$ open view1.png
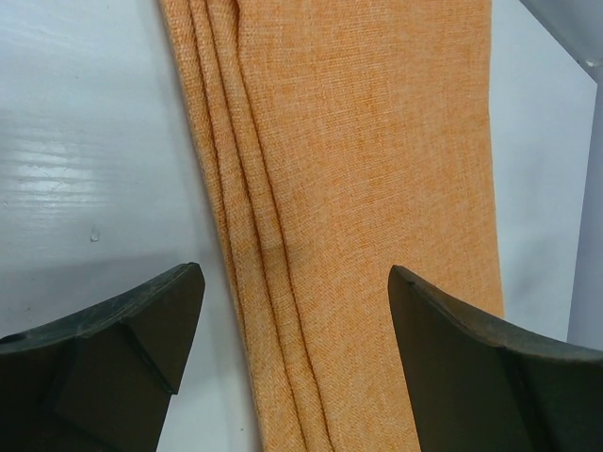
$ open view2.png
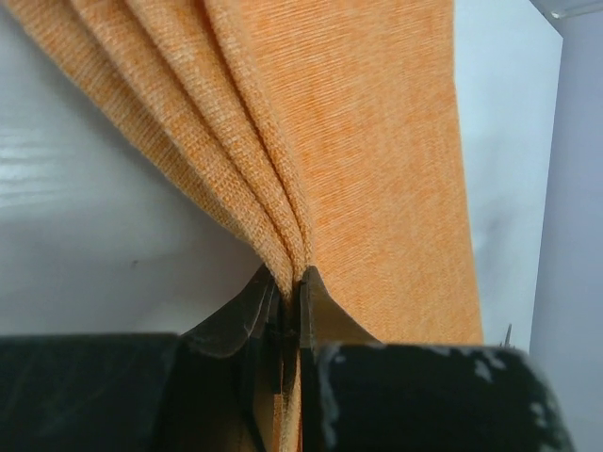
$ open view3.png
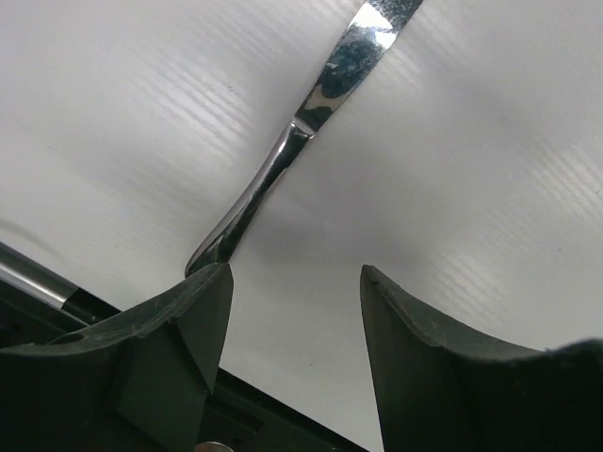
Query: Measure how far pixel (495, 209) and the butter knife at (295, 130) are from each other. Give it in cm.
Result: 9.4
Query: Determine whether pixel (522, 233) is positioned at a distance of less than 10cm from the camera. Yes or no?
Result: no
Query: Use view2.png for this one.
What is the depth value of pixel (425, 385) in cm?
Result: 3.1
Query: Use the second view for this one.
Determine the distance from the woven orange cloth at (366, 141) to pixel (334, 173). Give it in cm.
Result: 2.9
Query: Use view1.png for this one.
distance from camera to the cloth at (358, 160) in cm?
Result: 22.5
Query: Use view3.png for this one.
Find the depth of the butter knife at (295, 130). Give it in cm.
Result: 15.2
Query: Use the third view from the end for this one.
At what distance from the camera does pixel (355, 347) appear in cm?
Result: 24.1
